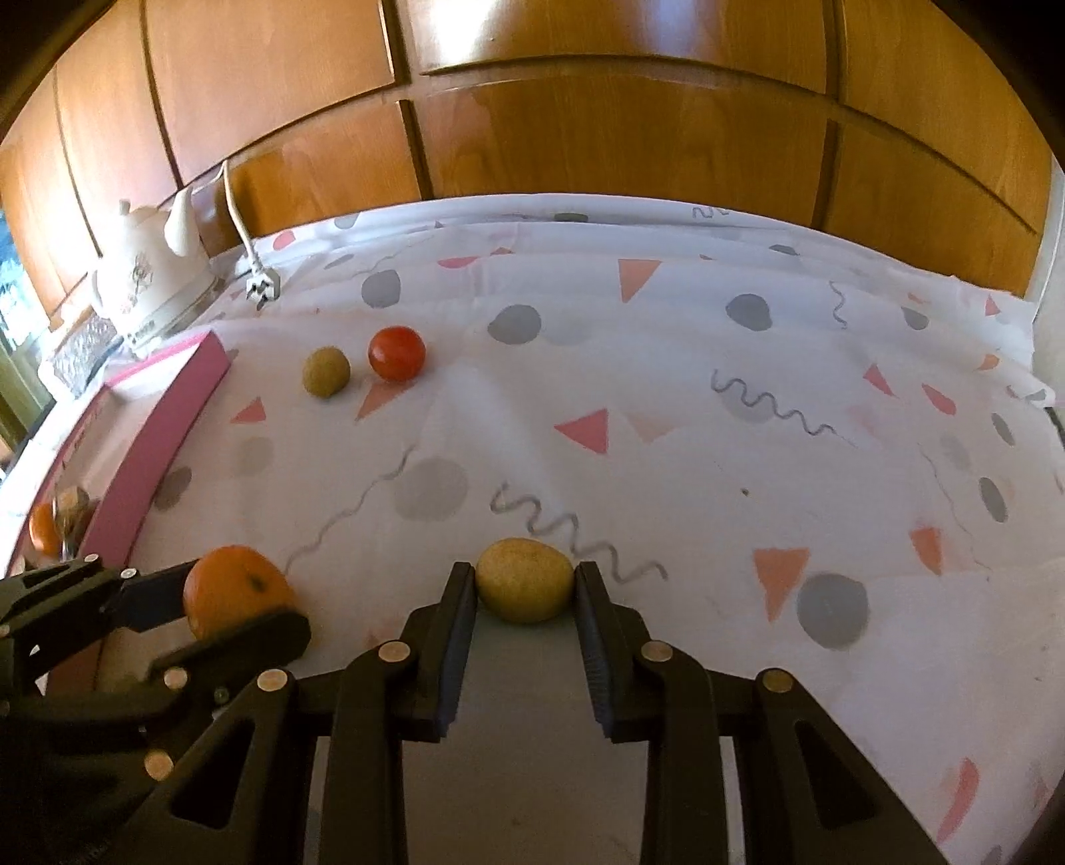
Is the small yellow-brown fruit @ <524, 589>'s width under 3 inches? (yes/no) Yes.
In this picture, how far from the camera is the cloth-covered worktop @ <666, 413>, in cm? 16.7 centimetres.
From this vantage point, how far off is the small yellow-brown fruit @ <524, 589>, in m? 0.107 metres.
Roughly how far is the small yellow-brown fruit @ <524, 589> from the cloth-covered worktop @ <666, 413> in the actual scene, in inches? 4.0 inches.
